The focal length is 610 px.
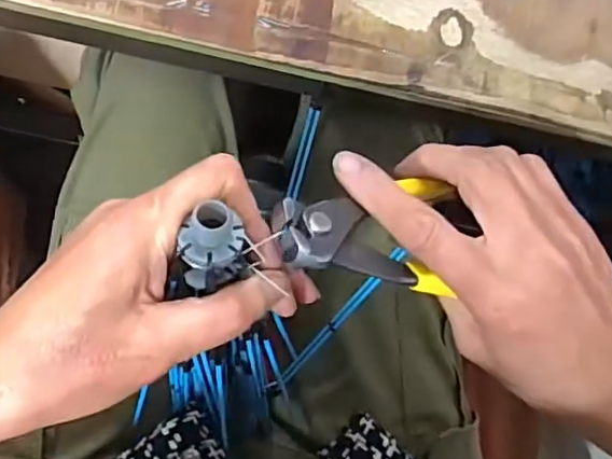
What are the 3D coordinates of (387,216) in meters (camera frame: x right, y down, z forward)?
(0.033, -0.007, 0.249)

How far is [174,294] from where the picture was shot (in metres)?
0.24

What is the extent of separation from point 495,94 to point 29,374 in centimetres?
28.4

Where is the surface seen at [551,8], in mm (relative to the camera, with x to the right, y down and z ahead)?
(152, -139, 372)

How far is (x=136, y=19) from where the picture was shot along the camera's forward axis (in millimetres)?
329

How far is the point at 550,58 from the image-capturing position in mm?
368

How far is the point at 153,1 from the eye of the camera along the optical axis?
332 mm

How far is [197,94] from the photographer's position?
1.363ft

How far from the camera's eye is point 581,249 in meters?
0.26

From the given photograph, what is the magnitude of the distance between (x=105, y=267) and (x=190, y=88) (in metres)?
0.23

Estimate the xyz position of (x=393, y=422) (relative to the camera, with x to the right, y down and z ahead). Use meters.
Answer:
(0.060, 0.131, 0.441)

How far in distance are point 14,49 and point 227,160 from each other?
66.4cm

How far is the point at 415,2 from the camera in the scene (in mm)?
357

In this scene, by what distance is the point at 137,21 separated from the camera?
32.9 cm

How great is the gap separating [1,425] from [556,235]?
22.1 cm

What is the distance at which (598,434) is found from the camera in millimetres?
283

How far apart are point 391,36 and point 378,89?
0.108 feet
